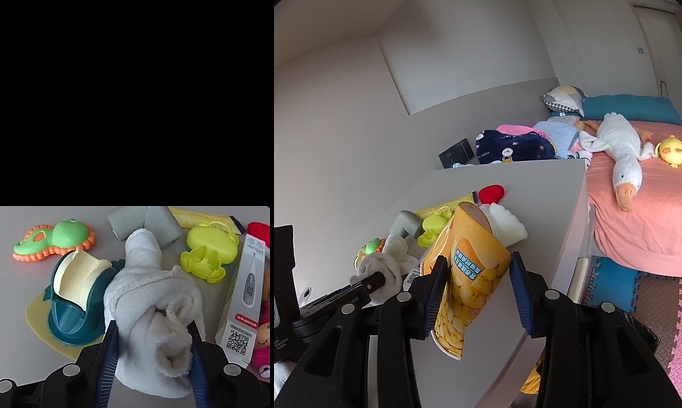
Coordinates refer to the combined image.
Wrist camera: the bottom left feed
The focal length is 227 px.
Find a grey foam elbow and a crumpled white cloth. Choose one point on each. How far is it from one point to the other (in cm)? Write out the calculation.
Grey foam elbow: at (145, 215), depth ≈ 22.4 cm
Crumpled white cloth: at (152, 307), depth ≈ 11.0 cm
Difference across the image ≈ 7.8 cm
Depth difference = 22.4 - 11.0 = 11.4 cm
Distance = √(difference across the image² + depth difference²) = √(7.8² + 11.4²) = 13.8 cm
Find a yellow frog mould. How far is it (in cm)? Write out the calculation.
Position in the image: (206, 267)
Edge pixels: (182, 252), (225, 273)
Size in the image = √((225 - 182)² + (273 - 252)²) = 48 px
Actual size ≈ 4.7 cm
Depth = focal length · actual size / size in the image = 227 · 4.7 / 48 = 22.2 cm
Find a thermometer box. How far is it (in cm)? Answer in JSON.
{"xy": [244, 307], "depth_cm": 16.7}
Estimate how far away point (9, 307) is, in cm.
15.4
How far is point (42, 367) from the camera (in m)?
0.13
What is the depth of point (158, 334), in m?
0.10
